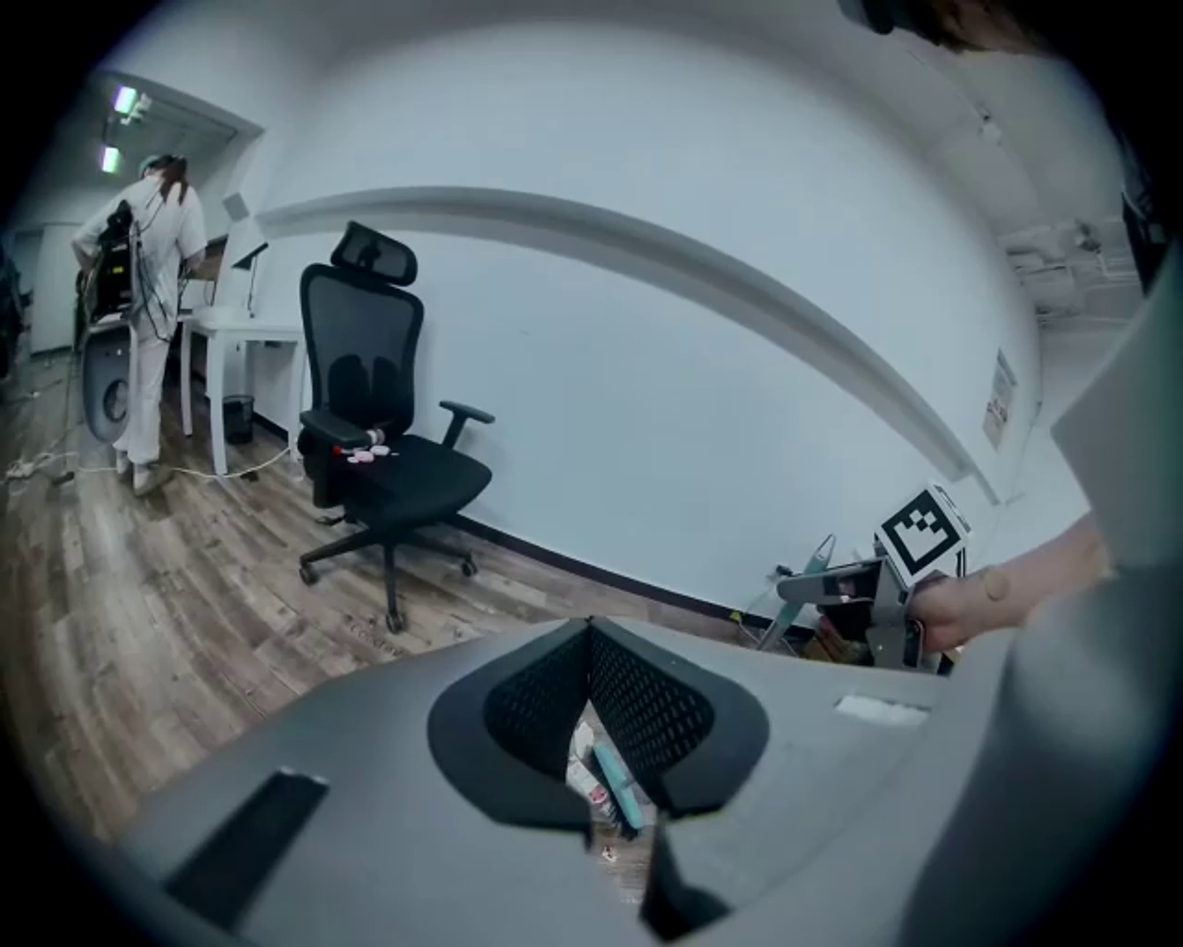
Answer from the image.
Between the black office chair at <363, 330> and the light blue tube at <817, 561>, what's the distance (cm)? About 126.5 centimetres, straight-line.
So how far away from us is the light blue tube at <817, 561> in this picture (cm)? Around 24.2 centimetres.
